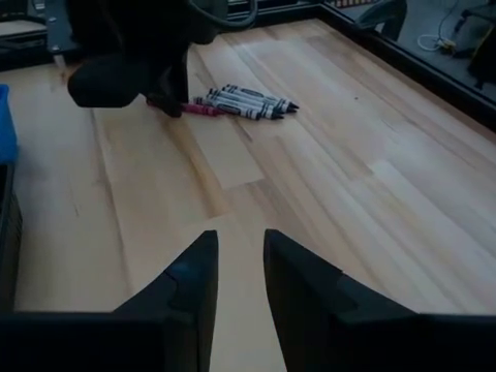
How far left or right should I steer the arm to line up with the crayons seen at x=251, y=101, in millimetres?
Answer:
Right by 38 mm
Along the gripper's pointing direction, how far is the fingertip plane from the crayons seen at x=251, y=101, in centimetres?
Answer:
Around 29.6 cm
